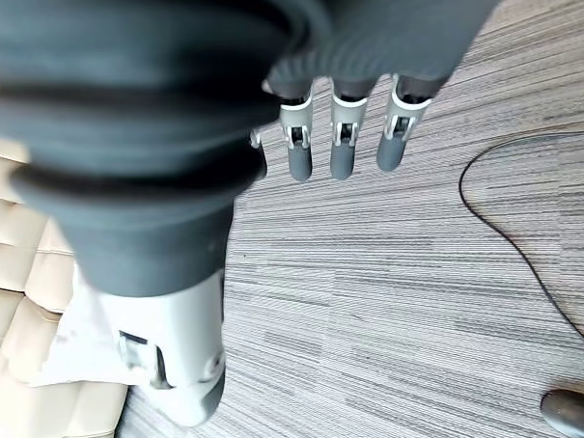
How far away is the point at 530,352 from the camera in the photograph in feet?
1.627

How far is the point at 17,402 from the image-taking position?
88.8 centimetres

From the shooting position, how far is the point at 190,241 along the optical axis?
0.060m

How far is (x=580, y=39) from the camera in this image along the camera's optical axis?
581 mm

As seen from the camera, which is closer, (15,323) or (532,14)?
(532,14)

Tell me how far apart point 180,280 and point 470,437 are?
65.5 cm

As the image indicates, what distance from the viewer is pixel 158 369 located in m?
0.082

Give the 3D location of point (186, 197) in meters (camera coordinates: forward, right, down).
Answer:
(0.051, -0.018, -0.004)

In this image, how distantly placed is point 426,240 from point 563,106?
0.331 metres

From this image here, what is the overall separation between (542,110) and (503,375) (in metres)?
0.483

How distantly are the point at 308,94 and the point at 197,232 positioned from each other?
84 millimetres

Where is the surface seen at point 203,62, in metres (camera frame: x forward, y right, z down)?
(0.042, -0.012, -0.021)

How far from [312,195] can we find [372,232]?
0.235 metres

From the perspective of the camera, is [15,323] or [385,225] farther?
[15,323]

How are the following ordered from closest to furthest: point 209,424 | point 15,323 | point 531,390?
1. point 531,390
2. point 209,424
3. point 15,323

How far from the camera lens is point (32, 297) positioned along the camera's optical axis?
44.63 inches

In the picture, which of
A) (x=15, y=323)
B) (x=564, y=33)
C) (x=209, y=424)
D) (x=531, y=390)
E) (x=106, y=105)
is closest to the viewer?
(x=106, y=105)

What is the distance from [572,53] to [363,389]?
76.4 cm

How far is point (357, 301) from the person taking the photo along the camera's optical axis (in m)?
0.708

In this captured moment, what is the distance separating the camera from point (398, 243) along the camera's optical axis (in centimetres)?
69.1

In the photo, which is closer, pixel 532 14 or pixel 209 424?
pixel 532 14

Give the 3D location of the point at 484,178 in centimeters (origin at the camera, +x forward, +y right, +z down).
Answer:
(62.5, 38.2, -7.8)

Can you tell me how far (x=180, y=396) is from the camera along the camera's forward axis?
98 millimetres
